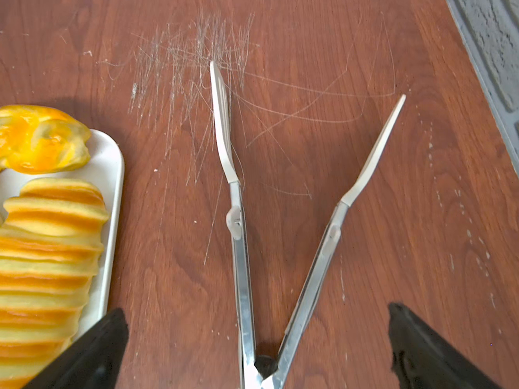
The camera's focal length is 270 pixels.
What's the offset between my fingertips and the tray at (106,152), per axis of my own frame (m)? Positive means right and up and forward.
[-0.125, 0.006, 0.134]
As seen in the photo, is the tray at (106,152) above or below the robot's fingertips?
above
